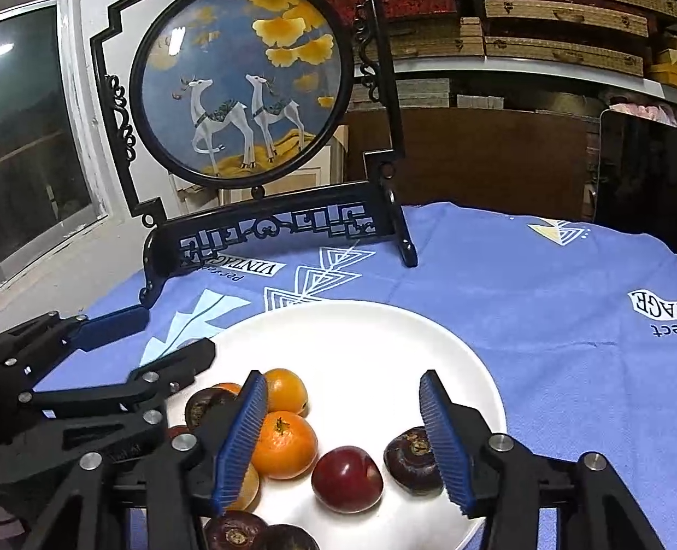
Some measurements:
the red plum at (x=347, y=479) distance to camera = 15.4 cm
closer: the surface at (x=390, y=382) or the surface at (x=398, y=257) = the surface at (x=390, y=382)
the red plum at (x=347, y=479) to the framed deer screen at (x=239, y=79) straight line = 43.6 cm
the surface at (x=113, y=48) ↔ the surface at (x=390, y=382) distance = 149.4 cm
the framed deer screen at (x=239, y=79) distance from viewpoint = 36.5 cm
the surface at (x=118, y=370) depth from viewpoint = 31.4 cm
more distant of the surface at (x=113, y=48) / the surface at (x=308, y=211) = the surface at (x=113, y=48)
